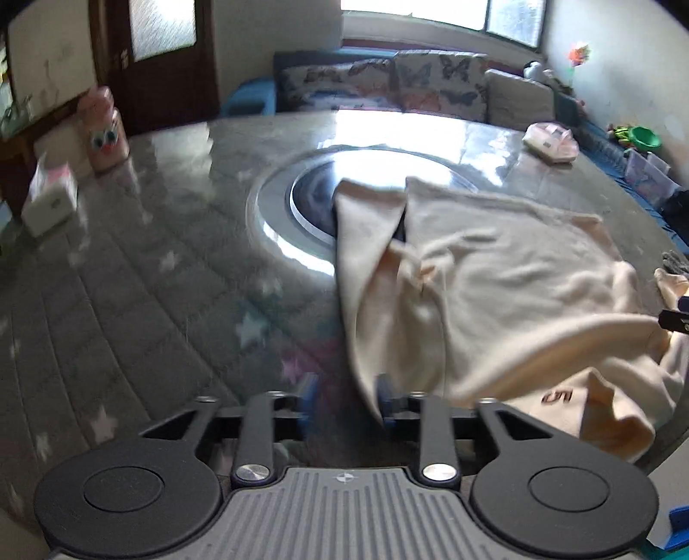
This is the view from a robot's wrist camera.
Range to point (473, 44)? Answer in a sentence.
Its depth is about 1.916 meters.
Find the distance between point (136, 533) and the camera. Tell me briefly.
Roughly 0.035 meters.
Which is at a greater distance from the camera, point (126, 112) or point (450, 239)? Tell me briefly.
Point (126, 112).
please estimate depth for point (144, 200)
Tell me briefly.
Around 0.337 meters.
Determine whether point (339, 246) is positioned at a distance of less than 0.2 meters from the camera.
no
